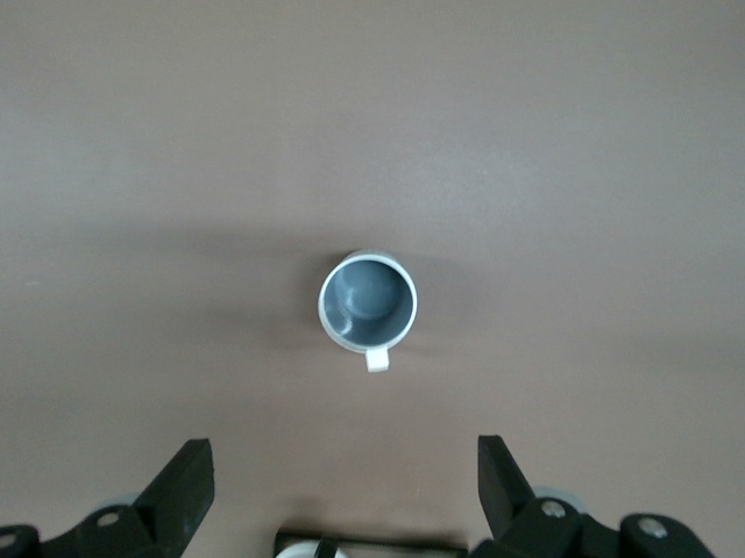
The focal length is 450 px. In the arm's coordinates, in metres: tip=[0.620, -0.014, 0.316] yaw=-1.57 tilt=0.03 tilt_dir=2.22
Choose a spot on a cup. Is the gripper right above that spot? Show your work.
Cup: pixel (368, 293)
Where the gripper would land: (370, 297)
Gap right in the image ≈ -0.002 m
Gap up in the image ≈ 0.004 m
Image right, in the arm's axes = (cos(yaw), sin(yaw)) = (cos(-1.57), sin(-1.57)) = (0.001, -1.000)
Image up, in the arm's axes = (-sin(yaw), cos(yaw)) = (1.000, 0.001)
Move = gap right × image right + gap up × image up = -0.002 × (0.001, -1.000) + 0.004 × (1.000, 0.001) = (0.004, 0.002) m
Target = tip + move = (0.620, -0.014) + (0.004, 0.002) = (0.624, -0.012) m
Length of the move = √(0.004² + 0.002²) = 0.004 m
Lined up (within 0.02 m)? 0.004 < 0.02, so yes
